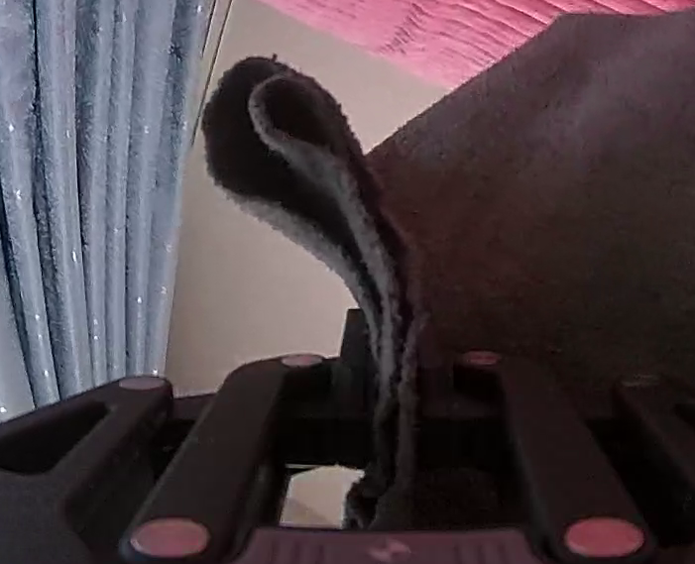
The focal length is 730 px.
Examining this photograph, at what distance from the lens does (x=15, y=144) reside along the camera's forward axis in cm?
82.3

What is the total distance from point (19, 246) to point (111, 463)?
979 millimetres

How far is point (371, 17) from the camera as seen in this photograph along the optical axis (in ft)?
2.13

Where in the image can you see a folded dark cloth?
(584,209)

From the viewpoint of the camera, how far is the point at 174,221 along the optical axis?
1226mm

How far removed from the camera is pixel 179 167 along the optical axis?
113.4 centimetres

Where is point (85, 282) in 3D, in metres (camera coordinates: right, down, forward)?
(-0.409, 0.011, 1.120)

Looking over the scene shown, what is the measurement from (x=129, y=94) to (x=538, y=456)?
3.170ft

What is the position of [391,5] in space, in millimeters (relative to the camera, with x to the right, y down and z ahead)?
(38, -243, 624)

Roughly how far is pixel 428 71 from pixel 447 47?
0.05m

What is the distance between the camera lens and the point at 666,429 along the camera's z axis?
77 mm

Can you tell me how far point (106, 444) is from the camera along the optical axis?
0.08 m

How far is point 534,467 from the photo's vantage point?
7.3cm

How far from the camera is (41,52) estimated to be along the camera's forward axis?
0.76 m
